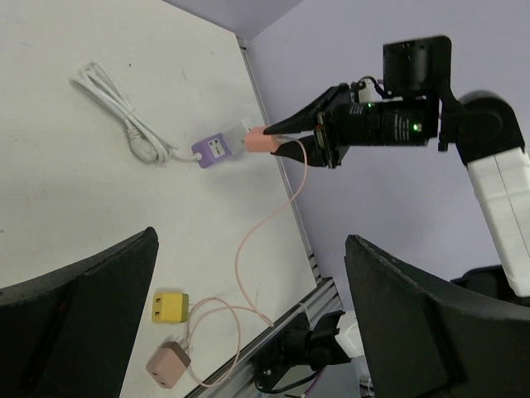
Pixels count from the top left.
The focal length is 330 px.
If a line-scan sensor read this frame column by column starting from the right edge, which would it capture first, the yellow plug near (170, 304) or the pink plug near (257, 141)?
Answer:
the pink plug
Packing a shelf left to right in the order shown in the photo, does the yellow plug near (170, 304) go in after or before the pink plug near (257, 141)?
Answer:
before
